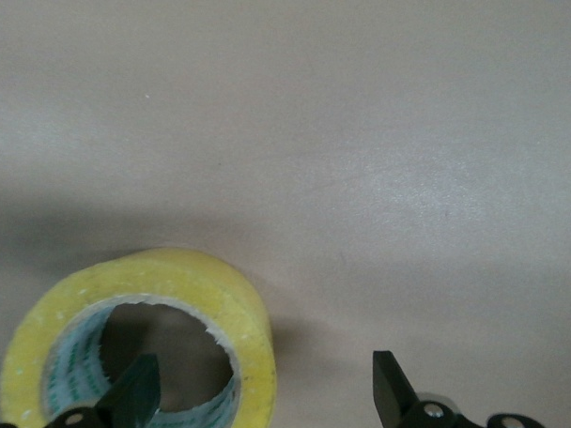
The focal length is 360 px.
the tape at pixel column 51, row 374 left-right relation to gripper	Left
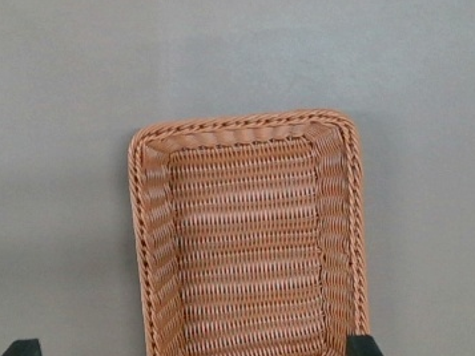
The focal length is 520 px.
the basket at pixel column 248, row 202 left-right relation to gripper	Right
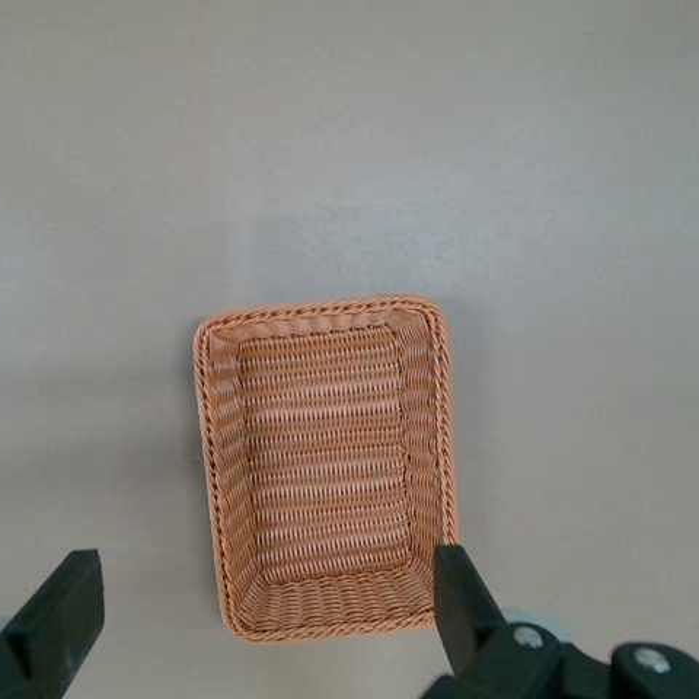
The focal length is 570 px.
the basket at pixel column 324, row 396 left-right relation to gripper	Right
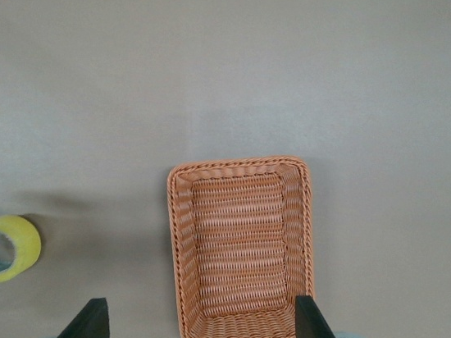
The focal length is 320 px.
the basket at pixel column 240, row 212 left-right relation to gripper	Right
